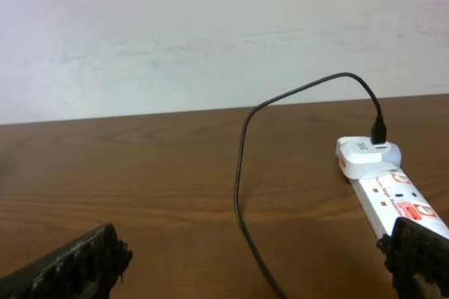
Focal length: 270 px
Prompt: Lateral shift needed to align the end effector with the power strip at (392, 199)? Round it.
Response: right: 0.16 m

Prompt: How far should the end effector advance along its axis to be level with the power strip at (392, 199)? Round it.
Response: about 0.18 m

